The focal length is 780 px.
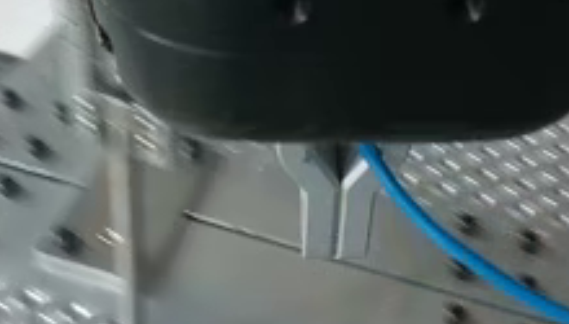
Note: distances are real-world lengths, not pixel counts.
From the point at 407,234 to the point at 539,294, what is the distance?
65 mm

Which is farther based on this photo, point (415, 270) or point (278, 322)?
point (415, 270)

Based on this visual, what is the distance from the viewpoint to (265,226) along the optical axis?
371 mm

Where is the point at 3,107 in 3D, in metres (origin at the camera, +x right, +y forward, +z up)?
(-0.147, 0.412, 0.028)

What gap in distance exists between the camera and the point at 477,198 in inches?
15.98

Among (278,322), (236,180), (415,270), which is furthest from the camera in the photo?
(236,180)

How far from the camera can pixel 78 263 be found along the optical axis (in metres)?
0.33

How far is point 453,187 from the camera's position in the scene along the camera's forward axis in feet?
1.34

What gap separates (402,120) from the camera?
0.317 ft

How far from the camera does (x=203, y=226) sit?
0.36m

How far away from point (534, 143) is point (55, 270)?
10.63 inches

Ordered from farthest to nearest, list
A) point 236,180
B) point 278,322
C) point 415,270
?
point 236,180 → point 415,270 → point 278,322

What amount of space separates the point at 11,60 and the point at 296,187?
0.22 meters

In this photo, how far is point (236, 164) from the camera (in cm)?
40.1

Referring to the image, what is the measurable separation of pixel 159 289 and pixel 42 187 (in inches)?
3.24

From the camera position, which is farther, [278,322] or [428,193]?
[428,193]

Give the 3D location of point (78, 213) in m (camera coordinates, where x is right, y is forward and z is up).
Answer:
(-0.093, 0.354, -0.023)

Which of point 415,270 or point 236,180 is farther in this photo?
point 236,180

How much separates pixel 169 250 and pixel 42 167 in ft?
0.27

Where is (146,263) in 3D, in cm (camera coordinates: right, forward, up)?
(-6.1, 34.2, -4.4)

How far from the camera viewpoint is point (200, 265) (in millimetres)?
347

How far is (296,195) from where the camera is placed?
0.39 meters

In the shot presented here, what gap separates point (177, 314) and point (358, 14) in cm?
25.9
